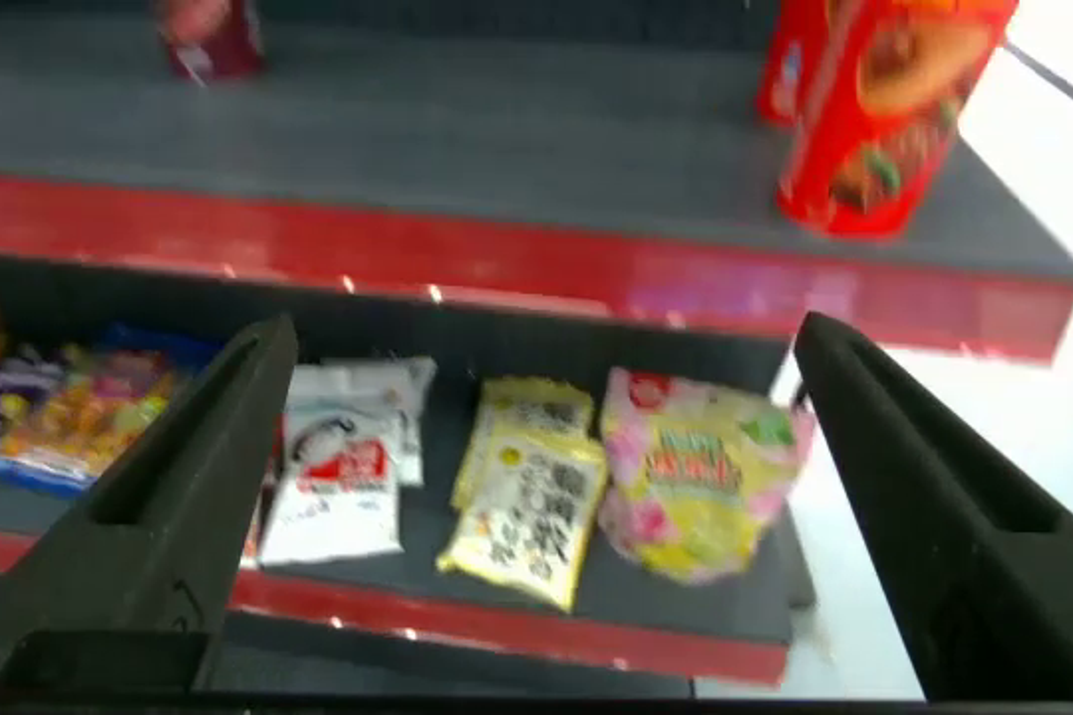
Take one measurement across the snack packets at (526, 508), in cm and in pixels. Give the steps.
True span ≈ 12.0 cm
Edge pixels: (476, 492), (589, 529)
Span in pixels = √((589 - 476)² + (529 - 492)²) = 119 px
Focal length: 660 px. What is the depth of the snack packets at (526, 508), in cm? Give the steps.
Depth = focal length × true span / span in pixels = 660 × 12.0 / 119 = 66.6 cm
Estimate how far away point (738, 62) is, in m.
0.510
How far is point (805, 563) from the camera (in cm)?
122.1
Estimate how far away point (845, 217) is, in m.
0.314
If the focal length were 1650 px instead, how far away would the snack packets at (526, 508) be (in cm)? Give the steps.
Depth = focal length × true span / span in pixels = 1650 × 12.0 / 119 = 166.4 cm
